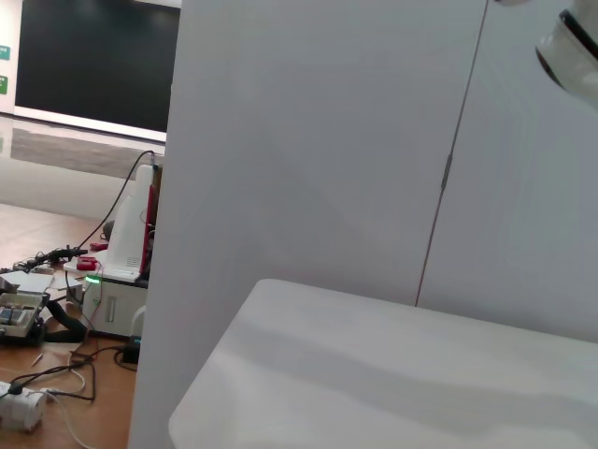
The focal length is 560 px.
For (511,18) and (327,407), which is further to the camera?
(511,18)

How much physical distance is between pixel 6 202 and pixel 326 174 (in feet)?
10.188

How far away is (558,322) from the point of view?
0.708m

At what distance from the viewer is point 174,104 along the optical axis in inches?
28.56

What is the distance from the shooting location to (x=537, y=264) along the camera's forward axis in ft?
2.291

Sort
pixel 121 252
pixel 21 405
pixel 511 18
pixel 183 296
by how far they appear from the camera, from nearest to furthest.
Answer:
pixel 511 18 < pixel 183 296 < pixel 21 405 < pixel 121 252

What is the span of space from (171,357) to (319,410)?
16.17 inches

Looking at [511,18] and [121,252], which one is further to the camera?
[121,252]

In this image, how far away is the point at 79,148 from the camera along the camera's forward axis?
3974 mm

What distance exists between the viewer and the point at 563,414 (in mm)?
477

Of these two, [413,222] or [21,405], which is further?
[21,405]

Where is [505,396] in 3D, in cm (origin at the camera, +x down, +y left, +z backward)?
(14.7, -17.2, -49.3)

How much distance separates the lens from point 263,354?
0.490 meters

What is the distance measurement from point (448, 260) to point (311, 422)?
1.216ft

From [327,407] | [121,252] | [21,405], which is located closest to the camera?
[327,407]

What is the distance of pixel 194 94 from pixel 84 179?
3.211 meters

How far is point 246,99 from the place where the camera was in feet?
2.320

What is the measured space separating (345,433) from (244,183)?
0.403 metres

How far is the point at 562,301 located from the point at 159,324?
52.0 cm

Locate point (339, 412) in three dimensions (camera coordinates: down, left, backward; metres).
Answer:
(0.137, -0.025, -0.416)

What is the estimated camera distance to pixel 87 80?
3.841m

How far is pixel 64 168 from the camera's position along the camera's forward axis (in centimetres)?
373.6

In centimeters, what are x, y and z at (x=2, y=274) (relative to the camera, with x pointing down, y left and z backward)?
(17.8, 111.0, -209.4)
